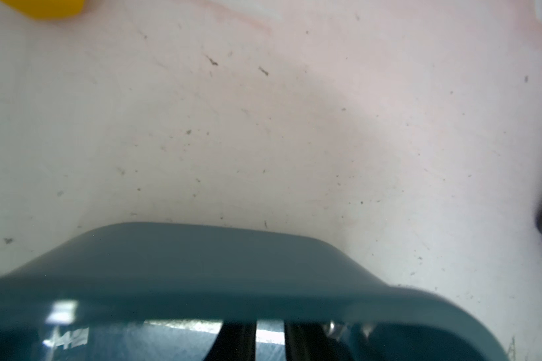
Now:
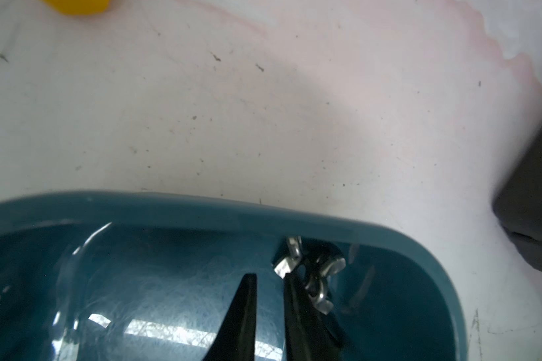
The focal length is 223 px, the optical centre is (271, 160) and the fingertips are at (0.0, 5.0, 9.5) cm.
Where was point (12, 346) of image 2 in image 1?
out of view
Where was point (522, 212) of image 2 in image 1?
out of view
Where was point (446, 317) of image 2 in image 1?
out of view
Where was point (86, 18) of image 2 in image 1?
[61, 22]
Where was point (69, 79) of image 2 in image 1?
[45, 94]
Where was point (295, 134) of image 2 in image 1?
[305, 146]
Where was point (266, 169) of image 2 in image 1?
[272, 187]
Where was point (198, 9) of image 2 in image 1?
[191, 5]
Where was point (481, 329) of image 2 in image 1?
[518, 358]
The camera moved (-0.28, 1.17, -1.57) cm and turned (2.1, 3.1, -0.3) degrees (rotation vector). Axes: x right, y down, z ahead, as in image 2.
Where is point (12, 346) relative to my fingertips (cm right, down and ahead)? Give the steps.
In image 1: out of view, so can't triangulate
Depth ≈ 8.3 cm
Right of the camera ≈ -9.7 cm
Down from the camera ≈ 6.5 cm
From the fingertips = (right, down, depth) - fingertips = (-9.7, 6.5, 8.3) - (0.0, 5.0, 9.5) = (-9.7, 1.5, -1.2) cm
Would the fingertips close on that exact spot? no
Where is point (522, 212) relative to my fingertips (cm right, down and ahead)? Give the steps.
In image 1: out of view, so can't triangulate
Depth ≈ 15.5 cm
Right of the camera ≈ 17.6 cm
Down from the camera ≈ 3.4 cm
From the fingertips = (right, down, depth) - fingertips = (17.6, 3.4, 15.5) - (0.0, 5.0, 9.5) = (17.6, -1.6, 6.0) cm
Would the fingertips close on that exact spot? no
